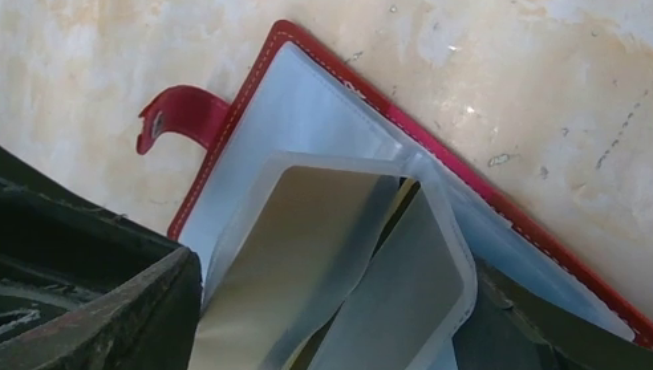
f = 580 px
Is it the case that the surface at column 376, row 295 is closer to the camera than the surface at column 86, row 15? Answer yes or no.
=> Yes.
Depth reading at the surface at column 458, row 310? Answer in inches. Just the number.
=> 4.7
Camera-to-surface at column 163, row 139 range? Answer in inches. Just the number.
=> 9.9
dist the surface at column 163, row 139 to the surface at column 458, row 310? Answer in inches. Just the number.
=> 6.8
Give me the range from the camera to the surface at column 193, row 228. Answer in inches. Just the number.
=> 9.2
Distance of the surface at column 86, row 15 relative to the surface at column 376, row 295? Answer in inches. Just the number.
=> 9.1
